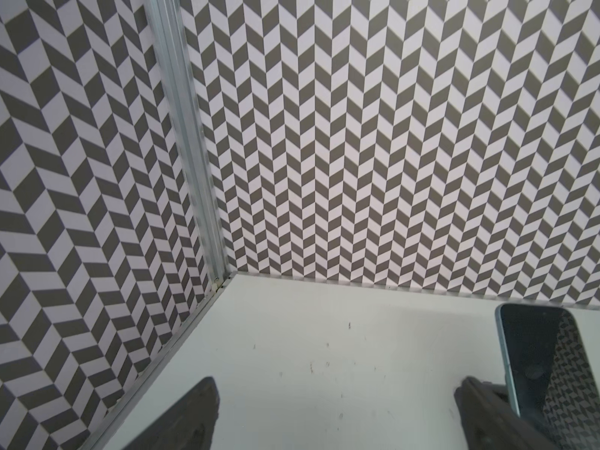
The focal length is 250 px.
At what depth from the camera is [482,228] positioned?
0.417m

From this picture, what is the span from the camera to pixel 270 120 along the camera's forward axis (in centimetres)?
43.7

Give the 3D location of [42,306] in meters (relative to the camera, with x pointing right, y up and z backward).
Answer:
(-0.253, -0.078, -0.286)

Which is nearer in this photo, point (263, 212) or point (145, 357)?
point (145, 357)

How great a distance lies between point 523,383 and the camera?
18.3cm

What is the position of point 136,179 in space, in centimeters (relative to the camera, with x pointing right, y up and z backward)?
(-21.8, 5.5, -38.6)

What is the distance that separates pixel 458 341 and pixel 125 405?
455 mm

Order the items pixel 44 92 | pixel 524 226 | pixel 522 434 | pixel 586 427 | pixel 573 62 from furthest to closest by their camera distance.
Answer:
1. pixel 524 226
2. pixel 573 62
3. pixel 44 92
4. pixel 586 427
5. pixel 522 434

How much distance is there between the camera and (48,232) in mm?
290

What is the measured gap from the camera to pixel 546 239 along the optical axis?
1.297 feet

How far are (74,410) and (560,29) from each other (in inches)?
29.11

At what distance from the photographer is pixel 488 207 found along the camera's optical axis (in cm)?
40.2

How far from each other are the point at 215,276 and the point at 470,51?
22.36 inches

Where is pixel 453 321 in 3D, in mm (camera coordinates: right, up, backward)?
(259, -151, -384)

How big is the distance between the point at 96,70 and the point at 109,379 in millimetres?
351

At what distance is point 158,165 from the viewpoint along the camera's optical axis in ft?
1.384

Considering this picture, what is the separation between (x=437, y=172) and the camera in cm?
40.3

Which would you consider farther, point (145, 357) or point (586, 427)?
point (145, 357)

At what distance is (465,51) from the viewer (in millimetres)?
339

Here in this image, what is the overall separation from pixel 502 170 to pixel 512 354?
0.301 metres

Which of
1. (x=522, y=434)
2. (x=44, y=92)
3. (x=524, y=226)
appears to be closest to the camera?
(x=522, y=434)

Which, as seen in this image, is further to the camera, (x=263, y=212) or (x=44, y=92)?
(x=263, y=212)

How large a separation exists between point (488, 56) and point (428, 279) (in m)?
0.352
